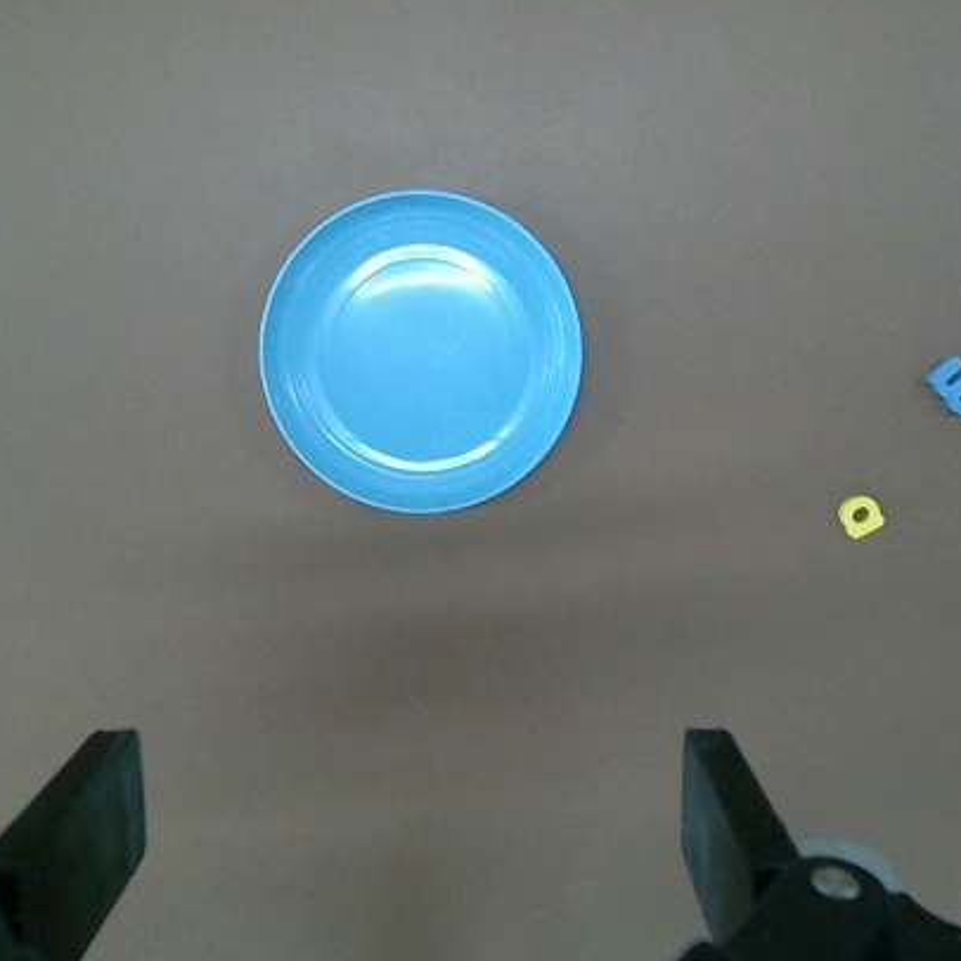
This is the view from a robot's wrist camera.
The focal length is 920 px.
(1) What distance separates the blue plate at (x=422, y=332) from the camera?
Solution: 58.1 cm.
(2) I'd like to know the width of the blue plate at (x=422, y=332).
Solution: 19.8 cm.
